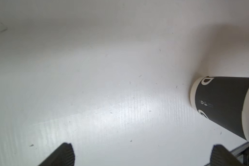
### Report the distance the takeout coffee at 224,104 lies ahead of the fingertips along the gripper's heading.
0.108 metres.

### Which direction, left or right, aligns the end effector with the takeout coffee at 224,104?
Right.

